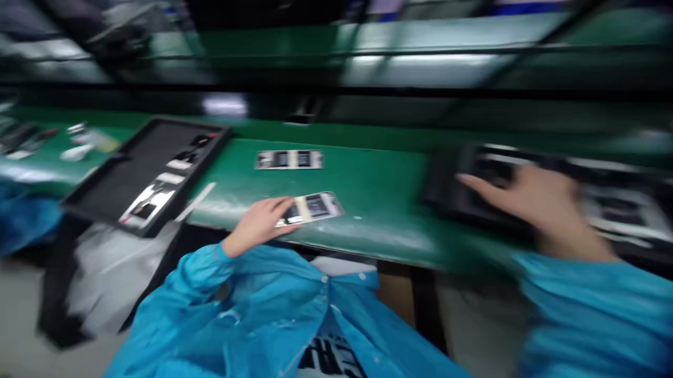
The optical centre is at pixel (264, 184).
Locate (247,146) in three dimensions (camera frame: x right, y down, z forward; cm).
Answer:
(-5.0, -14.5, 47.0)

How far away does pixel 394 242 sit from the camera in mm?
320

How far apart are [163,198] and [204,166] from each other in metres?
0.148

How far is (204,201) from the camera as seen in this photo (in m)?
0.417

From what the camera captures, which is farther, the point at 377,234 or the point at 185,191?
the point at 185,191

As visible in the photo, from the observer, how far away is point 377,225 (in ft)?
1.091

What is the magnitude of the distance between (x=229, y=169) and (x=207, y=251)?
0.263 m

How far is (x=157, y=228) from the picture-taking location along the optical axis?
0.388m

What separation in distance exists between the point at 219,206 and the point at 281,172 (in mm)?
191

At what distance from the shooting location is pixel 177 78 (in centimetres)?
109.9

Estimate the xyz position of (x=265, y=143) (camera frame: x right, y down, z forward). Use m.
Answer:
(0.003, -0.161, 0.472)

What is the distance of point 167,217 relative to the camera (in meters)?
0.400

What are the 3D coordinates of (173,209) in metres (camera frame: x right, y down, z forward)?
(-0.226, 0.080, 0.403)

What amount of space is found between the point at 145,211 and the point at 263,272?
1.181ft

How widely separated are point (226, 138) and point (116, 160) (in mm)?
354

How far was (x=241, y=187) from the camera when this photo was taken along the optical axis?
0.416 meters

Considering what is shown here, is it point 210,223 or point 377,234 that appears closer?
point 377,234

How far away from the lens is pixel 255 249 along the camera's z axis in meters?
0.529

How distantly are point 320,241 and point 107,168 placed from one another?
0.658 meters

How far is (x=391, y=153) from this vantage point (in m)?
0.420
